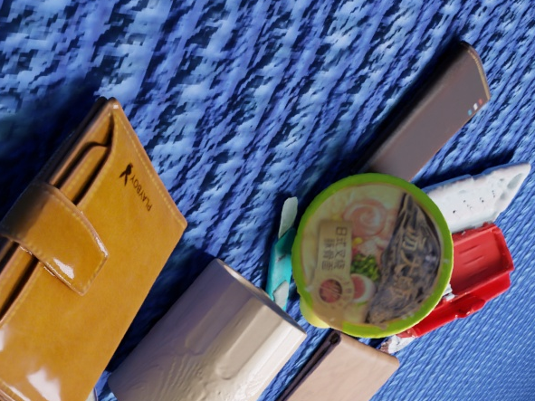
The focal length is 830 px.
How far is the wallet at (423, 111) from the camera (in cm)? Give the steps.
Edges: (470, 45), (358, 172)
Actual span ≈ 12.8 cm
Apparent span = √((470 - 358)² + (172 - 45)²) = 169 px
Depth = focal length × actual span / apparent span = 830 × 12.8 / 169 = 62.9 cm
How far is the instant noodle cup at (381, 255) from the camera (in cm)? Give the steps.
Edges: (372, 172), (372, 338)
Actual span ≈ 12.4 cm
Apparent span = 338 - 172 = 166 px
Depth = focal length × actual span / apparent span = 830 × 12.4 / 166 = 62.0 cm
